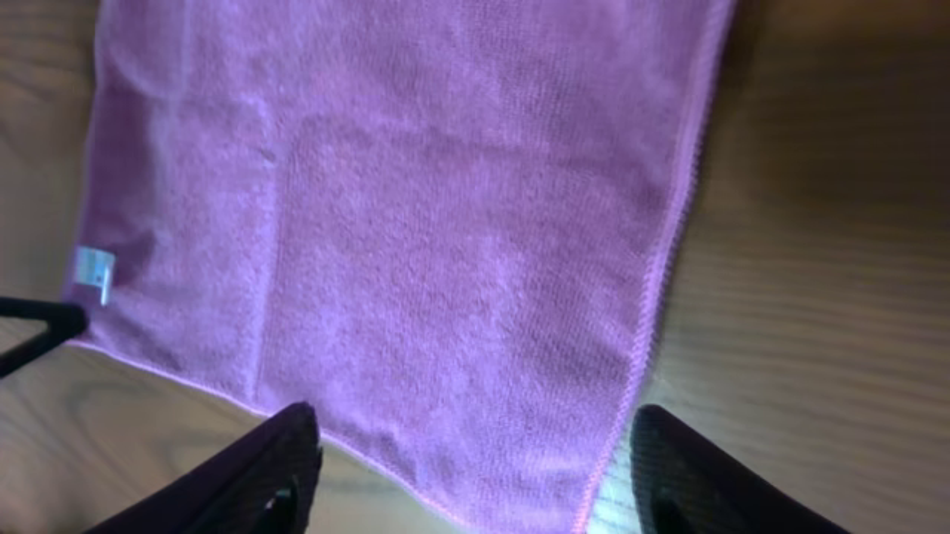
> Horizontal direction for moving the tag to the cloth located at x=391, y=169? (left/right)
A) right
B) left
A)
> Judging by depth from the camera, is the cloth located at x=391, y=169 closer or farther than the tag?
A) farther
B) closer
B)
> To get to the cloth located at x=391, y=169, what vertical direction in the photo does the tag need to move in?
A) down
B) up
B)
